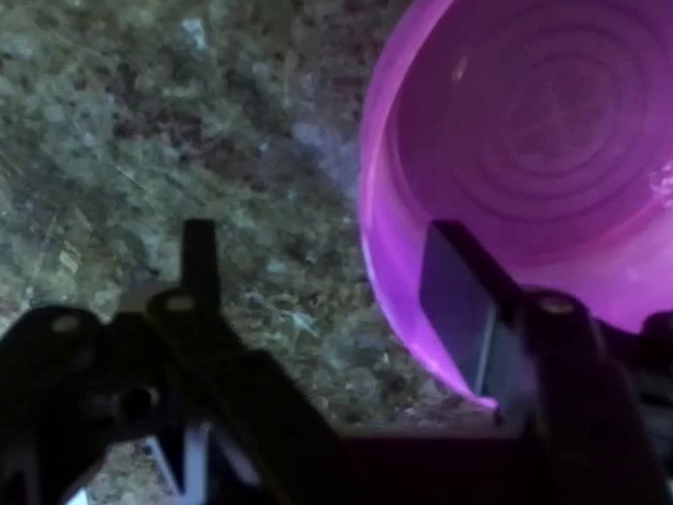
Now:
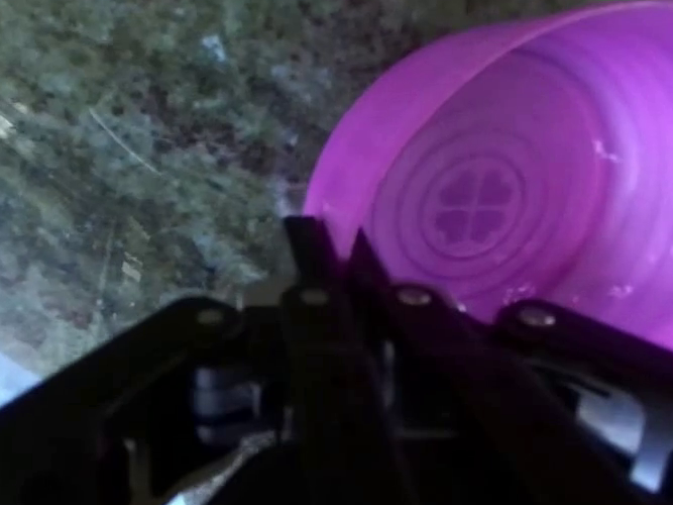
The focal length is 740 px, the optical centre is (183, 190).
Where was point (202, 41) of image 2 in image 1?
[182, 24]
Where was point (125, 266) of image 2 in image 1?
[63, 255]
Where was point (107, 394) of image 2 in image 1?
on the gripper
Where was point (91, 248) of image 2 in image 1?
[28, 231]
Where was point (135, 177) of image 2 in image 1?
[88, 160]
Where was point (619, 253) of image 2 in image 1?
hidden
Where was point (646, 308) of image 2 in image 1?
hidden
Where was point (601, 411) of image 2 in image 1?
moved
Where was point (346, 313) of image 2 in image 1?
on the gripper
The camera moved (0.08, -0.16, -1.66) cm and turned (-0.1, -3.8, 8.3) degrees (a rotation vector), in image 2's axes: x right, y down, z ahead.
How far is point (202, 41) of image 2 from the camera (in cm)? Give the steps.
In image 1: (182, 24)
Lens distortion: small
With the camera's turn undone = (182, 24) rotated by (0.1, 3.8, -8.3) degrees = (207, 21)
Shift in y = 21 - 41 = -20 px
Pixels from centre = 21 - 190 = -169 px
Depth = (focal length · move down - pixels from centre · move ahead) / shift = (740 · (-0.16) - (-169) · (-1.66)) / (-20) = (-118.4 - 280.54) / (-20) = -398.94 / (-20) = 19.9 cm
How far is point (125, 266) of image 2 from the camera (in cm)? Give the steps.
In image 1: (63, 255)
Lens distortion: small
With the camera's turn undone = (63, 255) rotated by (0.1, 3.8, -8.3) degrees = (123, 266)
Shift in x = 123 - 125 = -2 px, too small to triangulate
Depth by eye ≈ 21.6 cm
